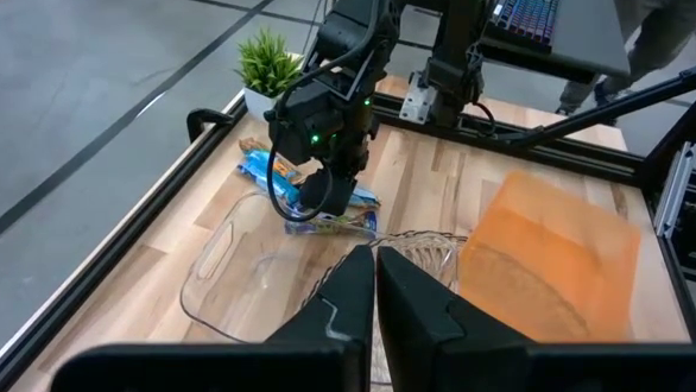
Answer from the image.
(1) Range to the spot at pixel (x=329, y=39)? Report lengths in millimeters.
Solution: 399 millimeters.
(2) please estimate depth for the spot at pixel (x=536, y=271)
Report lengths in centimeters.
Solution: 53.6 centimeters.
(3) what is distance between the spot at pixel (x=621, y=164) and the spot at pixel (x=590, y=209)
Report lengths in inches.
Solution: 8.1 inches.
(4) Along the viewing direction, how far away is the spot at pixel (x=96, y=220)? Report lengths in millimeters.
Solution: 1515 millimeters.
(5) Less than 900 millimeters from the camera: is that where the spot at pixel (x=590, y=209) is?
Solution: Yes.
